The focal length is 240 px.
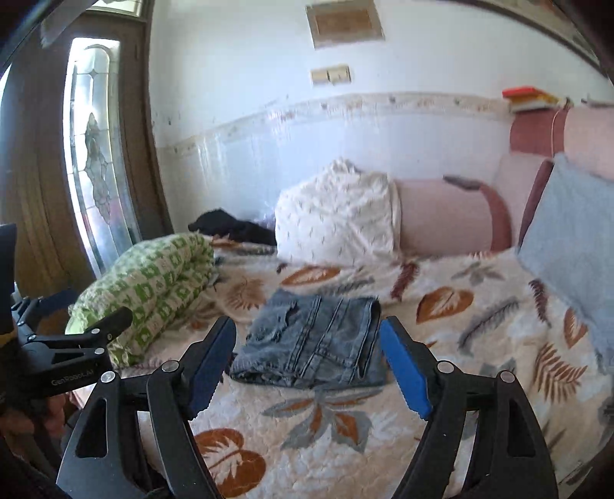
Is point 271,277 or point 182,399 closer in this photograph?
point 182,399

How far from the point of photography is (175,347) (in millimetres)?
416

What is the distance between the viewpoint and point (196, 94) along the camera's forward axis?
992mm

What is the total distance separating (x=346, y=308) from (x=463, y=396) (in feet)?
1.231

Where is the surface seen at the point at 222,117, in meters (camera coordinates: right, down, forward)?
(-0.428, -0.716, 1.016)

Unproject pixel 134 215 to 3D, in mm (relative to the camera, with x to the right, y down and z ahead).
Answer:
(-921, -221, 1023)

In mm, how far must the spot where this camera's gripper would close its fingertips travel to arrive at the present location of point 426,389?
77

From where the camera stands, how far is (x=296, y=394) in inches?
12.44

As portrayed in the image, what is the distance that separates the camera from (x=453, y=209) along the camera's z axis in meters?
0.667

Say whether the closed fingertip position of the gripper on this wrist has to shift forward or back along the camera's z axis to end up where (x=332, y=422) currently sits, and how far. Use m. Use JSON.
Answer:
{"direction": "forward", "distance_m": 0.134}

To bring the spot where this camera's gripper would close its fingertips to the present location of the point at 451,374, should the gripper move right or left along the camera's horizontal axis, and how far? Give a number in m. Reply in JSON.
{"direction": "right", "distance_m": 0.053}

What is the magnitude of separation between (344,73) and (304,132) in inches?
13.39

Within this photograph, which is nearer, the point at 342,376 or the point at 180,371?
the point at 180,371

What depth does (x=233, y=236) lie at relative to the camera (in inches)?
33.53

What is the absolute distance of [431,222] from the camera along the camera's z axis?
0.681m

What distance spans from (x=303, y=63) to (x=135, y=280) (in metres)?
1.074

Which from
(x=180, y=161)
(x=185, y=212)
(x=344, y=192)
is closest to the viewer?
(x=344, y=192)

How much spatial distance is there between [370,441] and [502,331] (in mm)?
333

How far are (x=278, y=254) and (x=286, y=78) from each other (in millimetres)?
820

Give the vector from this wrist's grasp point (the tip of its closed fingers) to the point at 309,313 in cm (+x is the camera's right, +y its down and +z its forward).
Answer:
(0.6, 6.6, 28.7)

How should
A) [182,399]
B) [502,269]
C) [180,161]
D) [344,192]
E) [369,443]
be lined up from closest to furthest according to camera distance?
[182,399] < [369,443] < [502,269] < [344,192] < [180,161]

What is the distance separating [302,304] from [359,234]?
0.311 m

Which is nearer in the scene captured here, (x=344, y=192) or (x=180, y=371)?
(x=180, y=371)

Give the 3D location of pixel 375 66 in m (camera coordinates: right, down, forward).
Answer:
(0.301, -0.816, 0.745)

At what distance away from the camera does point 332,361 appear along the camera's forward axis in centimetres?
32.6

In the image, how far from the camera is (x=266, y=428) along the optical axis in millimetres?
261

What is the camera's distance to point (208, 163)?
1138mm
